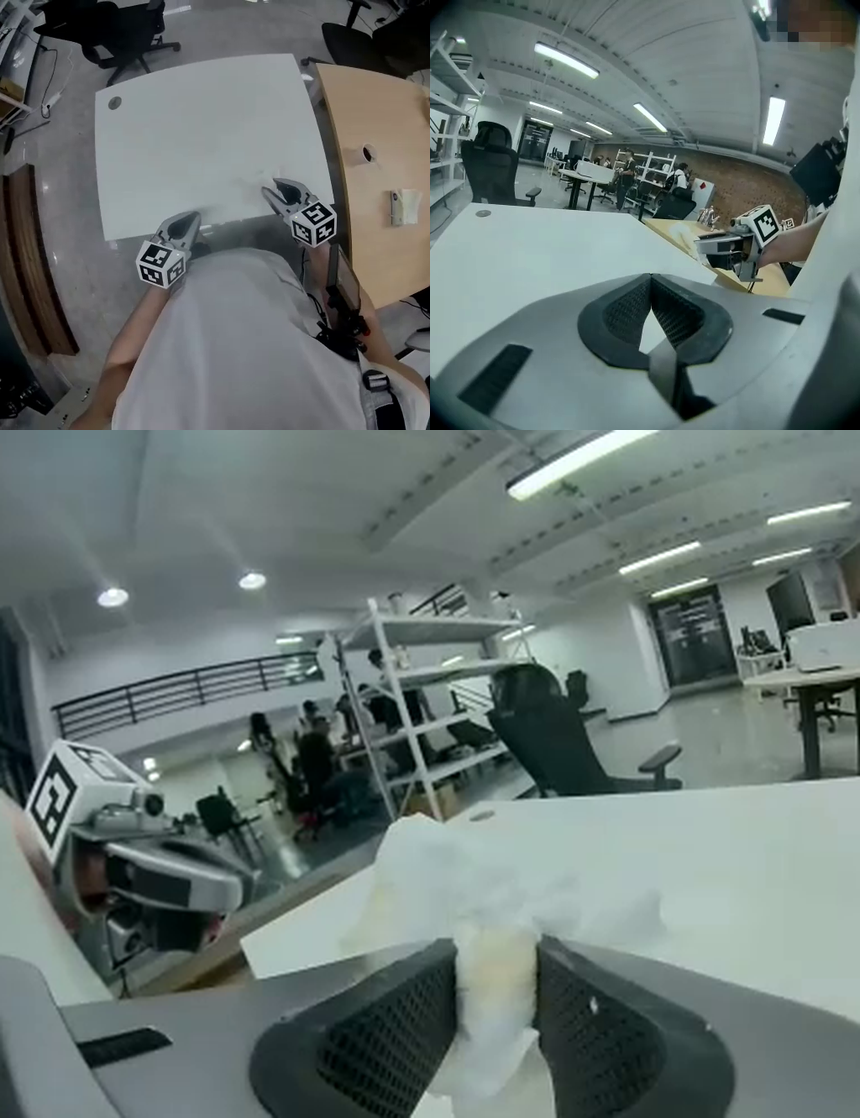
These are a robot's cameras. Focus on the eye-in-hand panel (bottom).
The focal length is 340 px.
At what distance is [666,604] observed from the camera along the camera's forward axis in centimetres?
476.0

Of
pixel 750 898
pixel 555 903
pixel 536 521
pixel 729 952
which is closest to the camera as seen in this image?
pixel 555 903

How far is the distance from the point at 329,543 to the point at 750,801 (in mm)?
3718

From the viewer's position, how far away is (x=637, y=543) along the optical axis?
3.787 meters

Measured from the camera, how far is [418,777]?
2531mm

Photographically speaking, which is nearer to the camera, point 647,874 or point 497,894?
point 497,894

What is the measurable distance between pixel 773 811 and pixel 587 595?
6104mm

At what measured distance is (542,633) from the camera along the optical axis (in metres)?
5.712

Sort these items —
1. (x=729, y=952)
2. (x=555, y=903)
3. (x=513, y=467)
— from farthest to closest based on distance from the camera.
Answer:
(x=513, y=467) > (x=729, y=952) > (x=555, y=903)

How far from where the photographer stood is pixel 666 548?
3665 millimetres

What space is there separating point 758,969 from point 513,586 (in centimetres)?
545.8

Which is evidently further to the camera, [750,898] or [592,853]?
[592,853]

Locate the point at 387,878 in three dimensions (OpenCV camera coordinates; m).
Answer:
(-0.019, 0.045, 0.145)

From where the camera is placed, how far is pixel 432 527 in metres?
3.016

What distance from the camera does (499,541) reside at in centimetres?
352.2

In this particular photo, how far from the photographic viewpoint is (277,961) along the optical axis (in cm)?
41.2

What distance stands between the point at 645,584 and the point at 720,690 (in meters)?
2.339

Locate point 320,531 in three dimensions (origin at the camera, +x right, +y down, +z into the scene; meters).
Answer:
(-1.067, -2.166, 2.712)

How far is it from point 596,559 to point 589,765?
495.7cm

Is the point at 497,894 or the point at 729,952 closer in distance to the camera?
the point at 497,894

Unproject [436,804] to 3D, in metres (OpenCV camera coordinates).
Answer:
(0.047, 0.221, 2.470)

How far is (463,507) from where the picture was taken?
2.752 metres
